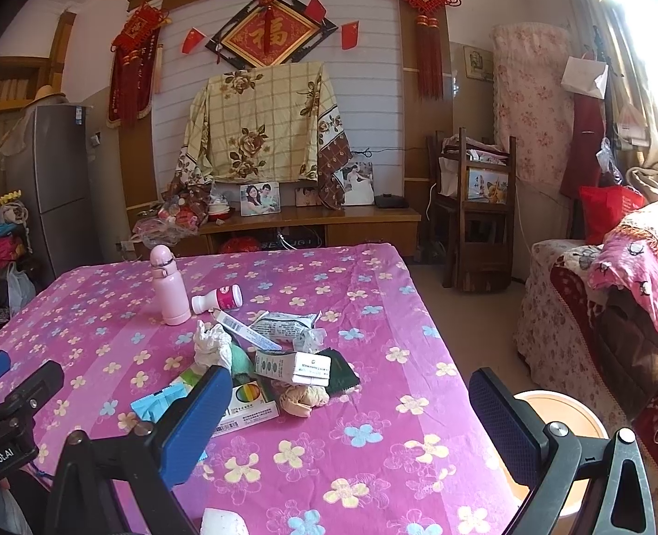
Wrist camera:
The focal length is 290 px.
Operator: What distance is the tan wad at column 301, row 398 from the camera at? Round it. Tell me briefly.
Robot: The tan wad at column 301, row 398 sits about 33 centimetres away.
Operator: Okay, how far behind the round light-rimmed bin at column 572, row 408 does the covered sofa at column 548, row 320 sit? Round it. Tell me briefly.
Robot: The covered sofa at column 548, row 320 is farther by 39 centimetres.
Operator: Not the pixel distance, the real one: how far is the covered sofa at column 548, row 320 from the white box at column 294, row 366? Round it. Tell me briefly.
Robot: roughly 88 centimetres
